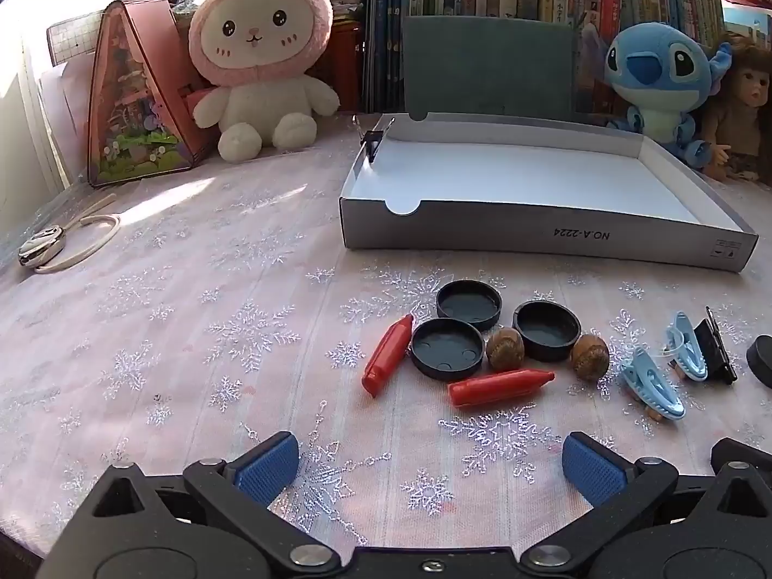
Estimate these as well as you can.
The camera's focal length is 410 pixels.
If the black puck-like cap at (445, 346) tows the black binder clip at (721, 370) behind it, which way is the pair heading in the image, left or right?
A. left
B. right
A
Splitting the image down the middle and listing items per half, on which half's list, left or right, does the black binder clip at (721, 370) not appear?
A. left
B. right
A
